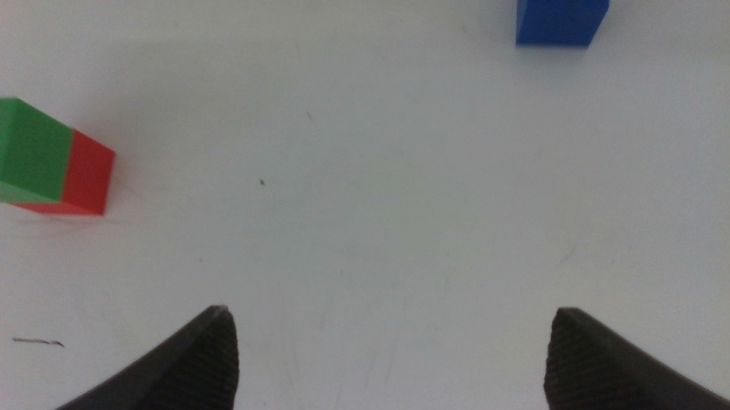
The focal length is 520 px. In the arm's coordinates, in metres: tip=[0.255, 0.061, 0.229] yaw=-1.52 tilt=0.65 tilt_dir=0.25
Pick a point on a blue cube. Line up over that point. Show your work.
Blue cube: at (556, 22)
Where the gripper would land: (428, 349)
Error right in the picture ≈ 0.091 m
Error up in the picture ≈ 0.210 m
Picture right, in the arm's axes = (cos(yaw), sin(yaw)) = (cos(-1.52), sin(-1.52)) = (0.051, -0.999)
Picture up, in the arm's axes = (-sin(yaw), cos(yaw)) = (0.999, 0.051)
Move = error right × picture right + error up × picture up = 0.091 × (0.051, -0.999) + 0.210 × (0.999, 0.051) = (0.214, -0.080) m
Target = tip + move = (0.255, 0.061) + (0.214, -0.080) = (0.469, -0.019) m
Length of the move = √(0.214² + (-0.080)²) = 0.228 m
Lined up already (within 0.02 m)? 0.228 ≥ 0.02, so no
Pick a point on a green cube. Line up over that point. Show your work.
Green cube: at (34, 136)
Where the gripper would land: (428, 349)
Error right in the picture ≈ -0.230 m
Error up in the picture ≈ 0.122 m
Picture right, in the arm's axes = (cos(yaw), sin(yaw)) = (cos(-1.52), sin(-1.52)) = (0.051, -0.999)
Picture up, in the arm's axes = (-sin(yaw), cos(yaw)) = (0.999, 0.051)
Move = error right × picture right + error up × picture up = -0.230 × (0.051, -0.999) + 0.122 × (0.999, 0.051) = (0.110, 0.236) m
Target = tip + move = (0.255, 0.061) + (0.110, 0.236) = (0.365, 0.297) m
Length of the move = √(0.110² + 0.236²) = 0.260 m
Lined up already (within 0.02 m)? 0.260 ≥ 0.02, so no
